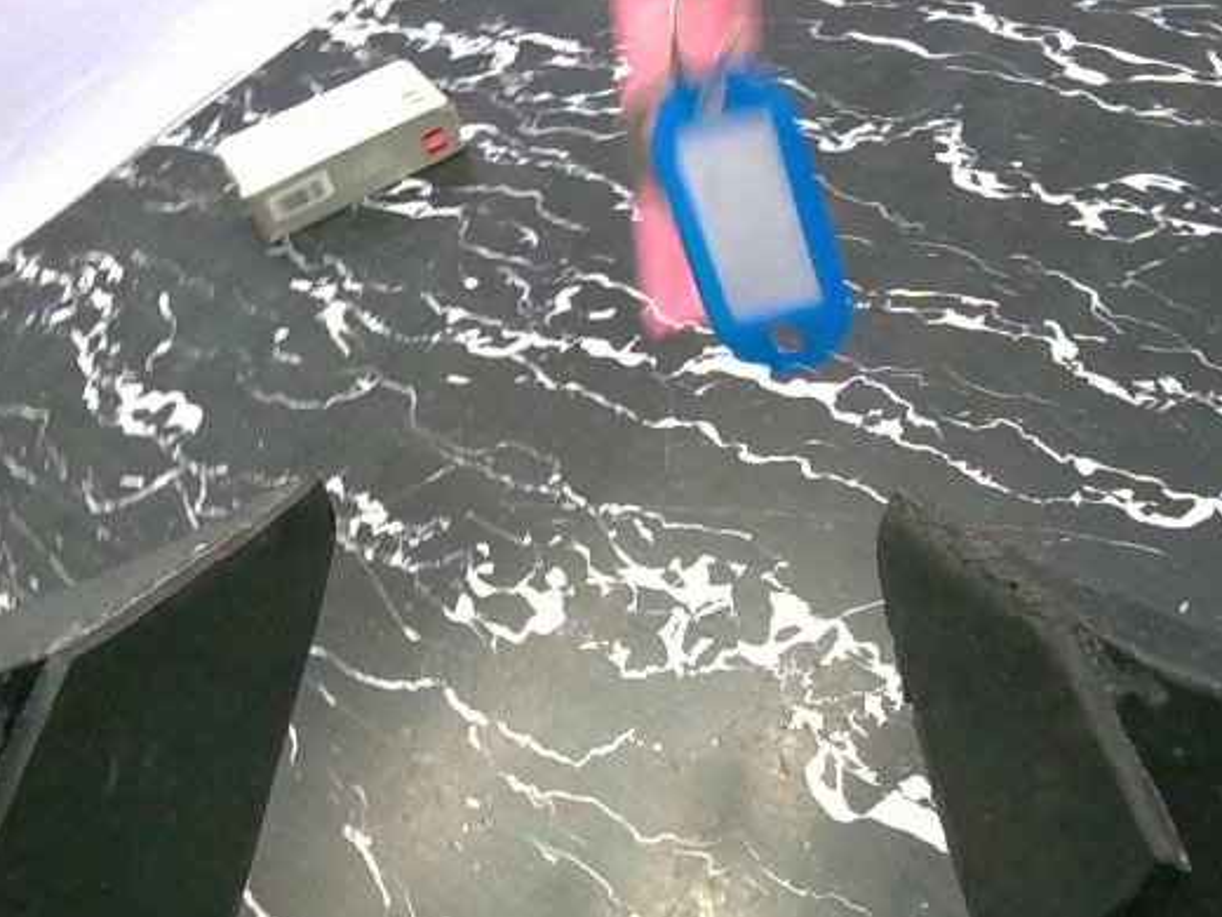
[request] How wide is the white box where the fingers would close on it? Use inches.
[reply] roughly 2.3 inches
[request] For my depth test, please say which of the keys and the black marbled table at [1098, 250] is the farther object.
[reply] the black marbled table
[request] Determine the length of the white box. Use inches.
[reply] roughly 4.5 inches
